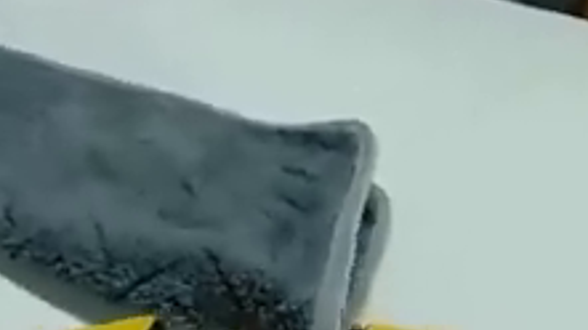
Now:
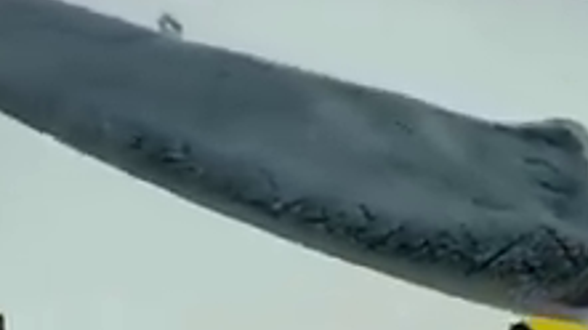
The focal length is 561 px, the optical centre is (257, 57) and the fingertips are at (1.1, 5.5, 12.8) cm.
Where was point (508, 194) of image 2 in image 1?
[218, 208]
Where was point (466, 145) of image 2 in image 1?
[212, 150]
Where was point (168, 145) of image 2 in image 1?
out of view
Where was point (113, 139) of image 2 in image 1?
out of view
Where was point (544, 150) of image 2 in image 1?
[314, 157]
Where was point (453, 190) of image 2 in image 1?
[142, 200]
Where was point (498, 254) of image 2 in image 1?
[139, 282]
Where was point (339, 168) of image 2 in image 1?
[30, 171]
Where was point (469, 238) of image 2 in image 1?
[115, 257]
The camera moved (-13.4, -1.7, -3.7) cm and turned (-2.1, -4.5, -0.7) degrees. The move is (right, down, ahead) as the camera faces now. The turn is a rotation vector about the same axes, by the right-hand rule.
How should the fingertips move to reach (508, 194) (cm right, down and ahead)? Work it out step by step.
In image 1: (218, 208)
Lens distortion: too large to triangulate
Estimated depth ≈ 27.6 cm
Right of the camera ≈ 13.6 cm
Down from the camera ≈ 7.4 cm
Offset = (right, down, depth) − fingertips = (13.6, 7.4, 27.6) − (1.1, 5.5, 12.8) = (12.5, 1.9, 14.8) cm
Is that point where the fingertips would close? no
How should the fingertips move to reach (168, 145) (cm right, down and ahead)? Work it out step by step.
In image 1: out of view, so can't triangulate
Estimated depth ≈ 30.4 cm
Right of the camera = (x − centre x) × depth / focal length = (168 − 257) × 30.4 / 561 = -4.8 cm
Down from the camera = (y − centre y) × depth / focal length = (145 − 57) × 30.4 / 561 = 4.8 cm
Offset = (right, down, depth) − fingertips = (-4.8, 4.8, 30.4) − (1.1, 5.5, 12.8) = (-5.9, -0.7, 17.6) cm
Is that point where the fingertips would close? no
